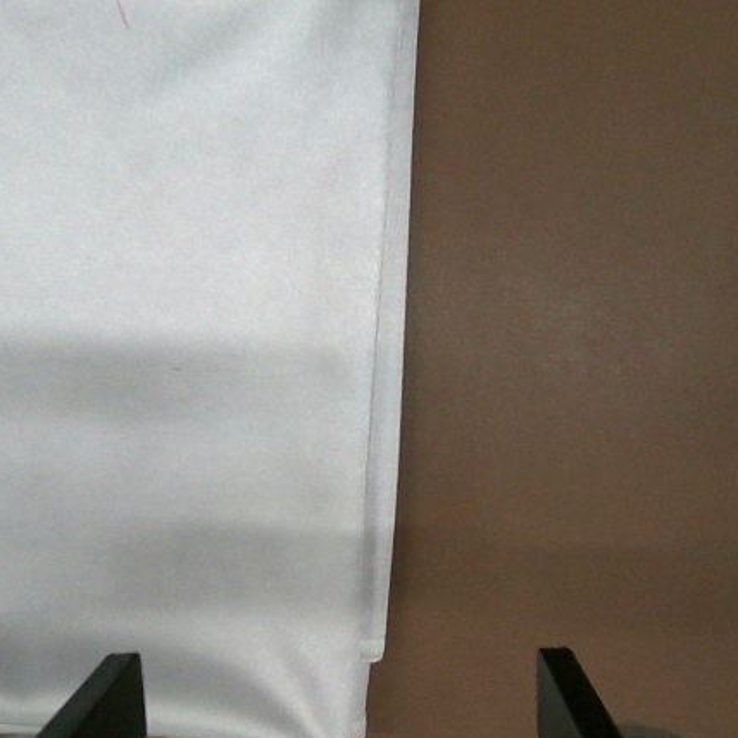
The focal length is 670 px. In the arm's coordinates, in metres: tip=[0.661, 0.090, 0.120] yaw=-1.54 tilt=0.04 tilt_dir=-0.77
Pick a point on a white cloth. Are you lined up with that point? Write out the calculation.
White cloth: pixel (119, 216)
Where the gripper would land: (349, 539)
Error right in the picture ≈ -0.089 m
Error up in the picture ≈ 0.133 m
Picture right, in the arm's axes = (cos(yaw), sin(yaw)) = (cos(-1.54), sin(-1.54)) = (0.031, -1.000)
Picture up, in the arm's axes = (-sin(yaw), cos(yaw)) = (1.000, 0.031)
Move = error right · picture right + error up · picture up = -0.089 · (0.031, -1.000) + 0.133 · (1.000, 0.031) = (0.130, 0.093) m
New position = tip + move = (0.661, 0.090) + (0.130, 0.093) = (0.791, 0.183) m
Length of the move = √(0.130² + 0.093²) = 0.160 m
Lined up (within 0.02 m)? 0.160 ≥ 0.02, so no
